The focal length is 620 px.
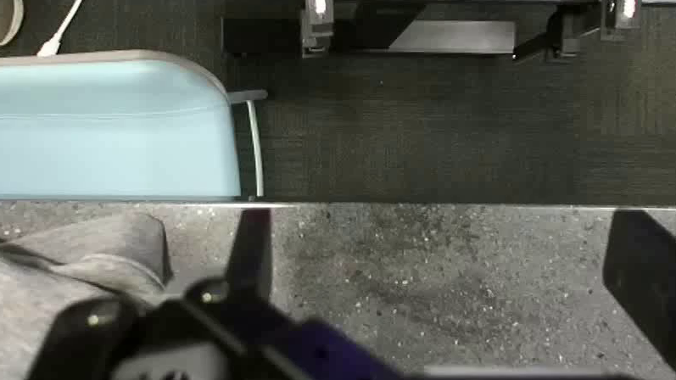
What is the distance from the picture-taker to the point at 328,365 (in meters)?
0.090

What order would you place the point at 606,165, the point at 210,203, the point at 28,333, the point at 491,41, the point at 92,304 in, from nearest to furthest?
1. the point at 92,304
2. the point at 28,333
3. the point at 210,203
4. the point at 491,41
5. the point at 606,165

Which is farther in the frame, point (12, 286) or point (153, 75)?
point (153, 75)

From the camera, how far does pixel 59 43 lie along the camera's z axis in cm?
120.6

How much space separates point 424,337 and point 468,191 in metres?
0.854

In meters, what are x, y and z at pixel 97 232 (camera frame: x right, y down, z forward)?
(-0.150, 0.027, 0.388)

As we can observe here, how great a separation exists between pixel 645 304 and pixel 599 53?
1.216m

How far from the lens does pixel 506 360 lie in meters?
0.425

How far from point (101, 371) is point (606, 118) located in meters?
1.295

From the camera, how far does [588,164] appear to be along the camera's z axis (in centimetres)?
125.0

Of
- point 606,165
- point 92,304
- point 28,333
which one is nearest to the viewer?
point 92,304

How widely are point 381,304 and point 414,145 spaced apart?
84.4 centimetres

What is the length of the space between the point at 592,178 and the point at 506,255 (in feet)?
3.031

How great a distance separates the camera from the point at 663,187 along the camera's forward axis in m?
1.259

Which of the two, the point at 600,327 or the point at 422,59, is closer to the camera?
the point at 600,327

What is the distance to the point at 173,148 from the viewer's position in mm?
677

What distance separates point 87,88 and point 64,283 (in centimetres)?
37.0

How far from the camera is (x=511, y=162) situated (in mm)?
1244

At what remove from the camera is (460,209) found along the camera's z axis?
0.417 metres

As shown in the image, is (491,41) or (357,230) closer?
(357,230)

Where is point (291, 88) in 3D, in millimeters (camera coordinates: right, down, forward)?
(-93, -201, 1222)

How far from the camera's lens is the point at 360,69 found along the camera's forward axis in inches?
48.24

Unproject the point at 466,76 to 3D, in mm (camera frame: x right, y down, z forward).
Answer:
(255, -225, 1232)
